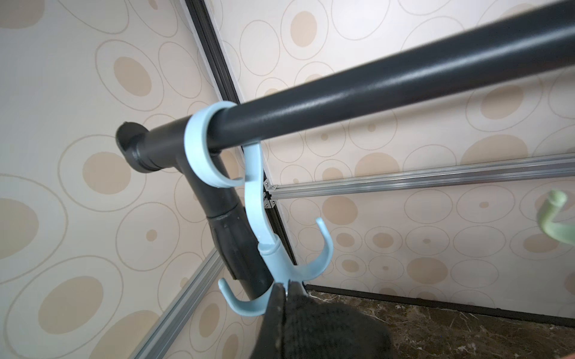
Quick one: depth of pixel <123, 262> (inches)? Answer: 11.7 inches
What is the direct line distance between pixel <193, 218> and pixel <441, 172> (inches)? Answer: 21.6 inches
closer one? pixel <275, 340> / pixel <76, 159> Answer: pixel <275, 340>
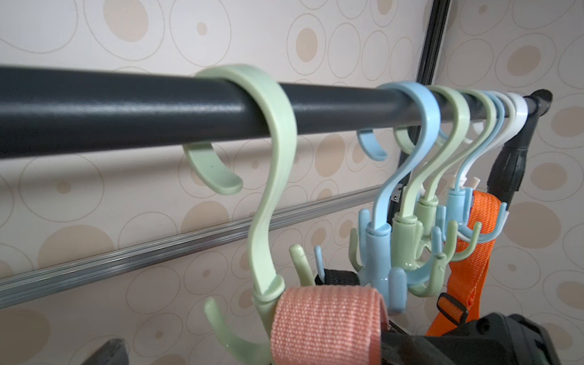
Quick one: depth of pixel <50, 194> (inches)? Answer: 14.6 inches
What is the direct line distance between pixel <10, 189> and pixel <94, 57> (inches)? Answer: 8.1 inches
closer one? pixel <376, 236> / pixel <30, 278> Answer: pixel <376, 236>
